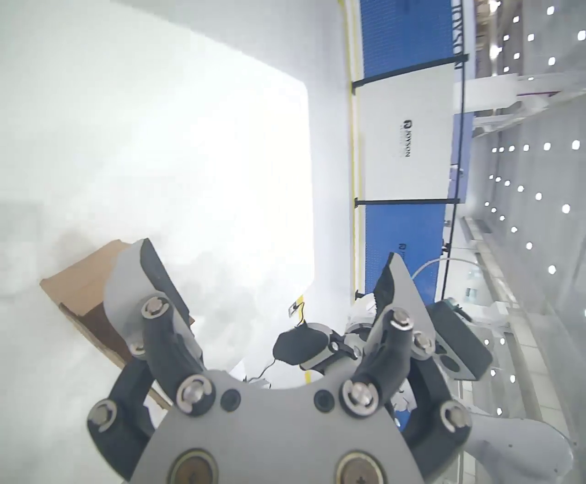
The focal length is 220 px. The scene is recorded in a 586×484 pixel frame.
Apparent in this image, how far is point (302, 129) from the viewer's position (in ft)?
1.914

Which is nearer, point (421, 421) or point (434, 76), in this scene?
point (421, 421)

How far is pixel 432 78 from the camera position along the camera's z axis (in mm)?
2162

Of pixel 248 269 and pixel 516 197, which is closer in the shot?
pixel 248 269

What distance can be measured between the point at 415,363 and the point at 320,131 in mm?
2284

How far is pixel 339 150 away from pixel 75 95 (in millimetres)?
2611

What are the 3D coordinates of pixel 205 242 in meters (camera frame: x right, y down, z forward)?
(-0.125, -0.007, 0.365)

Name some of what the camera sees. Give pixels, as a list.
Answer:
- carton (82, 293)

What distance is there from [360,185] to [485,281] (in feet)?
14.419

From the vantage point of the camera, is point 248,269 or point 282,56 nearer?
point 248,269

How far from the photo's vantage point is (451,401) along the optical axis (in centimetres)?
6.6

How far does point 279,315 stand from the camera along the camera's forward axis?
23.69 inches

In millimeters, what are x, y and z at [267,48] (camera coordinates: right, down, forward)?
(-79, -1257, 1333)

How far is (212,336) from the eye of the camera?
404 mm

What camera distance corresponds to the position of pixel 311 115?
1.868m

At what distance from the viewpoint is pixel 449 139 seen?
2252 millimetres

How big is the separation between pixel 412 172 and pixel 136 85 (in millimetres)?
2967

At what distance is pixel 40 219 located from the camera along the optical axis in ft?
0.636
